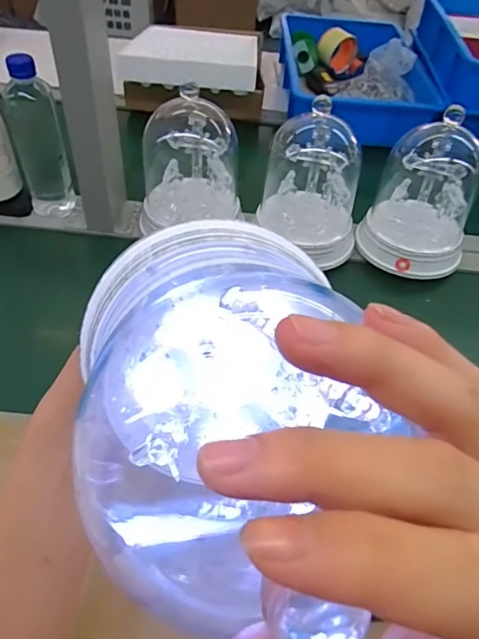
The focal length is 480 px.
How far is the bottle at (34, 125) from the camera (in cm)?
66.4
